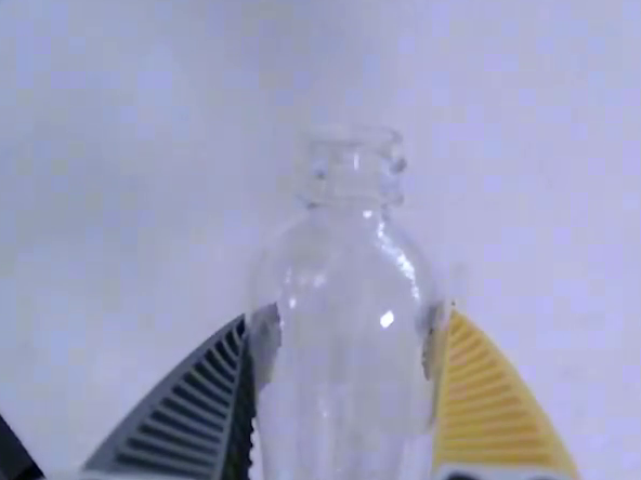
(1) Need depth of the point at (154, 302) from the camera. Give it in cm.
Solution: 25.7
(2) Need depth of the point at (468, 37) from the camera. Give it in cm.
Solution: 23.4
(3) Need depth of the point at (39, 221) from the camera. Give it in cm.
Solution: 26.3
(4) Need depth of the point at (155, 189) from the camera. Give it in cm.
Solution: 25.5
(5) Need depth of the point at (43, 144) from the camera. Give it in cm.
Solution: 26.1
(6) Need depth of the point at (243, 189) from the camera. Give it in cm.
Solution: 24.9
